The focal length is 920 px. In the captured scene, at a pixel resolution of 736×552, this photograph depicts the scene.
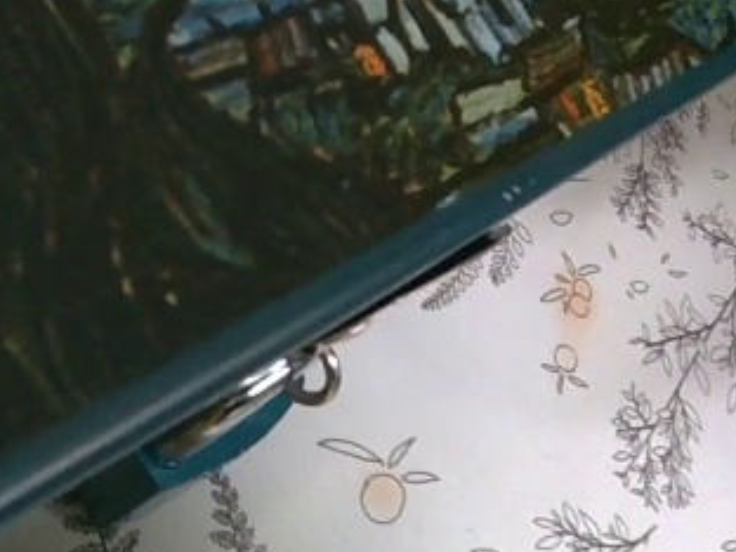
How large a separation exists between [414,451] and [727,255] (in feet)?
0.35

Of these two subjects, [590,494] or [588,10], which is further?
[590,494]

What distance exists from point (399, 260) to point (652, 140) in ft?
0.56

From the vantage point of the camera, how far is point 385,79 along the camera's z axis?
2.63 inches

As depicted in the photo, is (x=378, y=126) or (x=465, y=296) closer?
(x=378, y=126)

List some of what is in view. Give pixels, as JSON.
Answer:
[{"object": "padlock", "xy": [239, 411]}]

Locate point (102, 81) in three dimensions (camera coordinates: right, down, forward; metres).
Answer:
(-0.015, -0.011, 0.053)

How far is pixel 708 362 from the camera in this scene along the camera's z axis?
20.1 cm

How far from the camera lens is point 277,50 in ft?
0.20

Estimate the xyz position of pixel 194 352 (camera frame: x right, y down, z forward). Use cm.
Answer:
(-1.0, 0.4, 5.1)

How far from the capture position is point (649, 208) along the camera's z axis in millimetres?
208

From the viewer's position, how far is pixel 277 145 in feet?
0.19

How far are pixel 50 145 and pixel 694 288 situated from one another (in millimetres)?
181

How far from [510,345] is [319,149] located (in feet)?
0.38

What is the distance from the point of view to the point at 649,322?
0.640 feet

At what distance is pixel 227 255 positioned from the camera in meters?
0.05

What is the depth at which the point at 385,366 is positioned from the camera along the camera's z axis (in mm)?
153

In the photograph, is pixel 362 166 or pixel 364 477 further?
pixel 364 477
